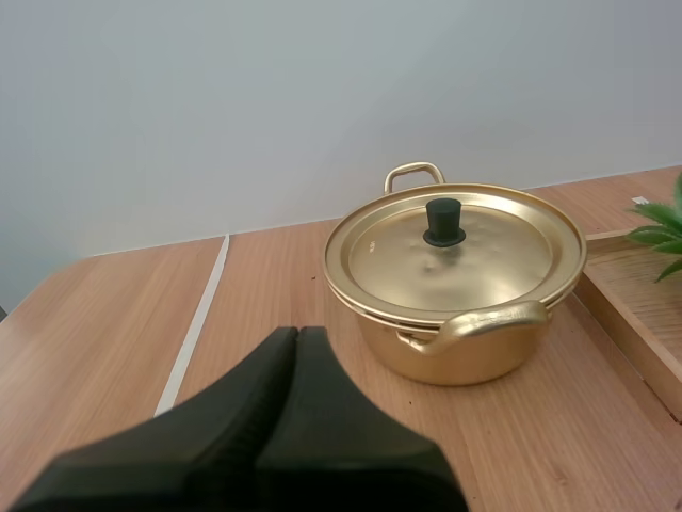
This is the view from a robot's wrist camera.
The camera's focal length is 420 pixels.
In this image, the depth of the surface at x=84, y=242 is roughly 51 centimeters.
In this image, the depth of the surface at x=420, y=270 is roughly 26 centimeters.
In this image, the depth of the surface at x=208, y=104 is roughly 42 centimeters.
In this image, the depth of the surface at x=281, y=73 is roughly 41 centimeters.
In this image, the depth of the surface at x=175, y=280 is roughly 44 centimeters.
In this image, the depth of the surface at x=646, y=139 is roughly 46 centimeters.
